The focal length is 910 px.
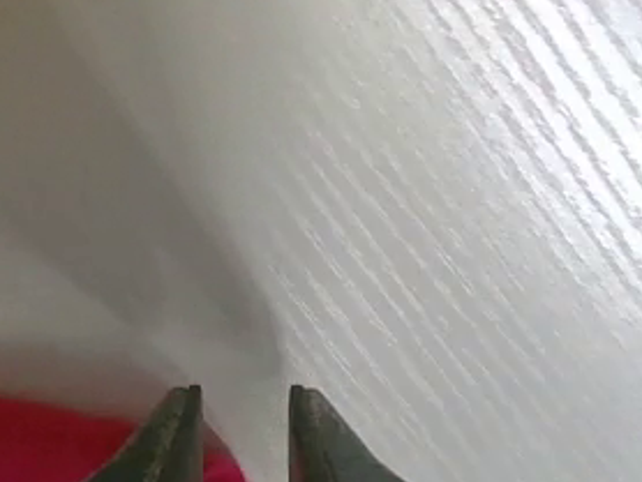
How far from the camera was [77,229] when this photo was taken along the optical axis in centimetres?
15.3

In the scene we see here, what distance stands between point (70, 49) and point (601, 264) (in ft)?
0.313

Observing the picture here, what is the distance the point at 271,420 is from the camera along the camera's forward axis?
0.549ft

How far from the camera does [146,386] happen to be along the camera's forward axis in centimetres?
16.4

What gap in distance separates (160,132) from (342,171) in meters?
0.030

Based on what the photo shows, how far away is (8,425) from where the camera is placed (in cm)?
16.5

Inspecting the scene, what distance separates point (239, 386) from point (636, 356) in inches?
2.82

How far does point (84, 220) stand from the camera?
0.152 metres

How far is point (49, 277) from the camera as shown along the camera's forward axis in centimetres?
15.6

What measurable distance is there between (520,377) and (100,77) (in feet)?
0.296

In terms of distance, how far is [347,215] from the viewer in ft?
0.505

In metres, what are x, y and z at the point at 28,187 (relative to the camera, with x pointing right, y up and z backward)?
(-0.049, 0.009, -0.150)

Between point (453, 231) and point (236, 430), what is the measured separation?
5.4cm

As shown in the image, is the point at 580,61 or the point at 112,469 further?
the point at 580,61

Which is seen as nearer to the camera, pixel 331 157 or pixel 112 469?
pixel 112 469

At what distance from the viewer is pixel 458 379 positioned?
0.166 metres

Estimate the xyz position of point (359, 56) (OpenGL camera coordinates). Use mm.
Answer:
(5, 29, -145)

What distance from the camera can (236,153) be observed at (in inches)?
5.88

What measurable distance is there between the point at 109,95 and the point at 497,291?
0.074 metres

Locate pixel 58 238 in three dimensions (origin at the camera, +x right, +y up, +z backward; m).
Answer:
(-0.045, 0.001, -0.153)

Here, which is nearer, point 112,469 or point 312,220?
point 112,469
